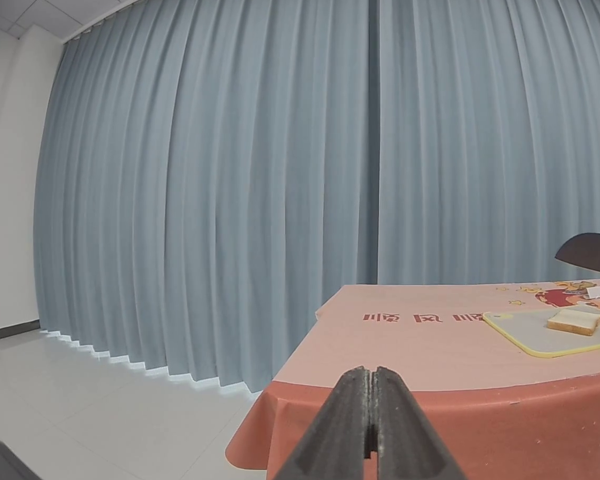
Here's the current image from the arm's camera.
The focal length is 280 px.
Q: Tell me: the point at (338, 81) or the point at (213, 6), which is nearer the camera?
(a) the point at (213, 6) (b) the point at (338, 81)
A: b
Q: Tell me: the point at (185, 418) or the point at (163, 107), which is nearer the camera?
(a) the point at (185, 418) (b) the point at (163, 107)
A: a
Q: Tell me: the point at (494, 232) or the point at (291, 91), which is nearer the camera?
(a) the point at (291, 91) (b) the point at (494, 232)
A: b
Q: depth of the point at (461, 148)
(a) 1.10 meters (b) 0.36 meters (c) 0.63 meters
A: a
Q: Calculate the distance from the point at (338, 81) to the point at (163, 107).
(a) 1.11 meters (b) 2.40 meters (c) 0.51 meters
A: a
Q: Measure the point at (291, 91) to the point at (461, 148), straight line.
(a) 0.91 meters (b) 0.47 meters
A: a
